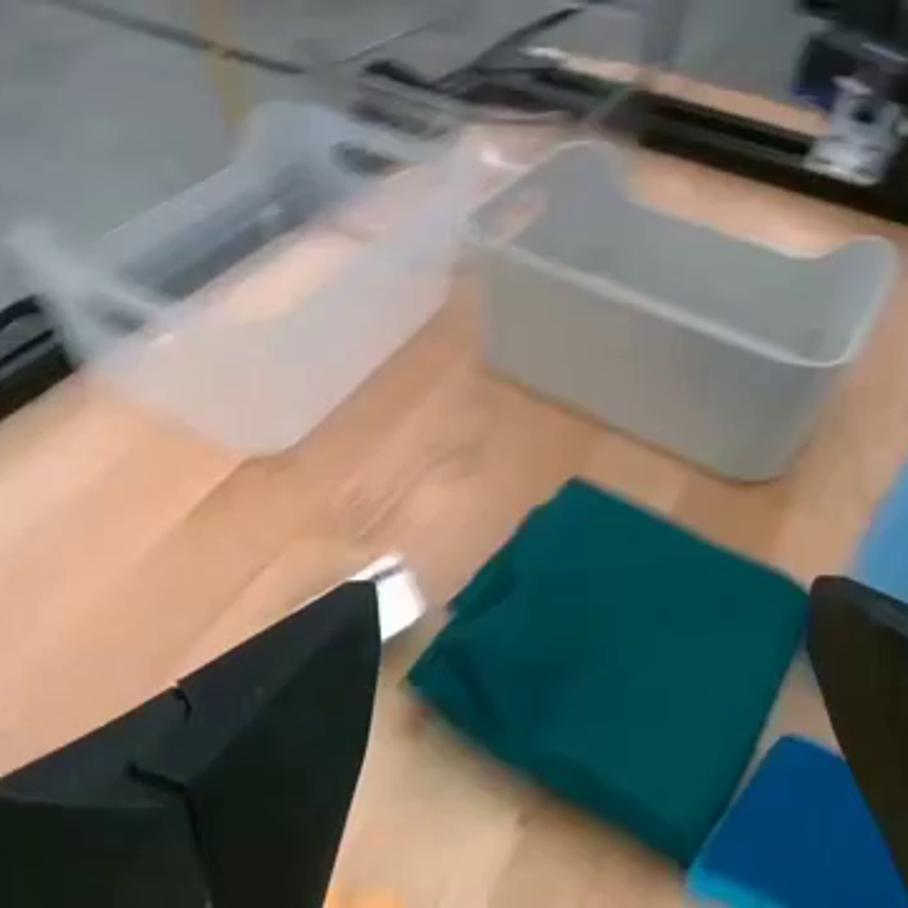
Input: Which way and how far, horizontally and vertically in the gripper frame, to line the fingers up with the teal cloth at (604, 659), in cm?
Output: right: 2.3 cm / down: 11.8 cm
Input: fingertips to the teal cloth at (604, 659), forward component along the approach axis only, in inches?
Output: 6.5 in
